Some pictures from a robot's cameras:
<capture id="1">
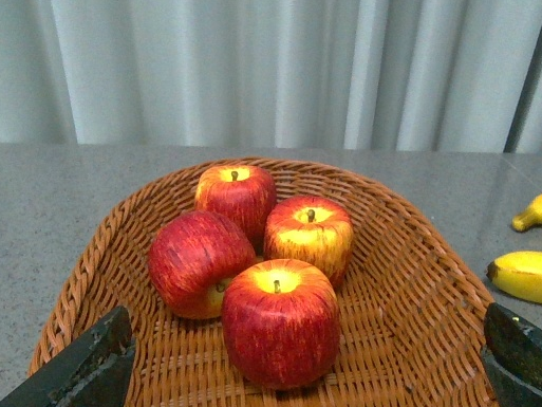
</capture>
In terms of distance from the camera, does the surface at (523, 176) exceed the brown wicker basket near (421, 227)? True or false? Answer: true
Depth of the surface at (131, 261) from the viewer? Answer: 12.0in
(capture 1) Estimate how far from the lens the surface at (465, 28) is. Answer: 23.3in
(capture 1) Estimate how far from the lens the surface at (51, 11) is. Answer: 22.2in
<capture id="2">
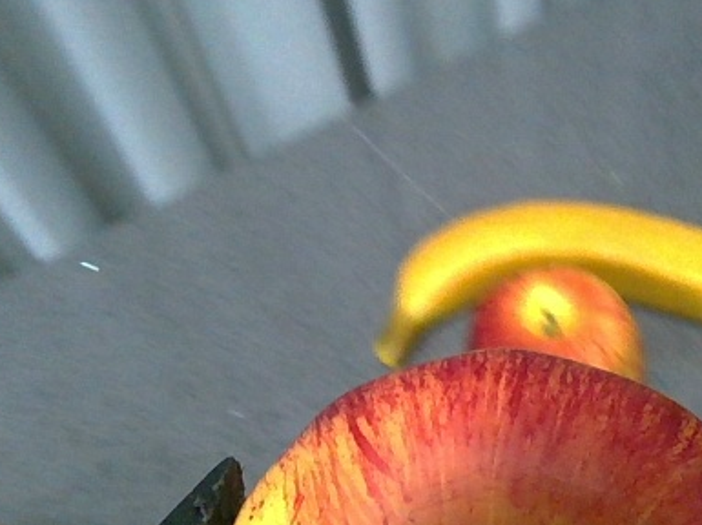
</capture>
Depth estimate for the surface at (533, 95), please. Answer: 19.8in
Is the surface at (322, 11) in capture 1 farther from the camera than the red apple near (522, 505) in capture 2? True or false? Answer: true
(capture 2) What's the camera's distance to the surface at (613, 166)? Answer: 16.7in
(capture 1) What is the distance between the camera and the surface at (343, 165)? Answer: 23.5in
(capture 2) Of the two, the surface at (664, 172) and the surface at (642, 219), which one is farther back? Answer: the surface at (664, 172)
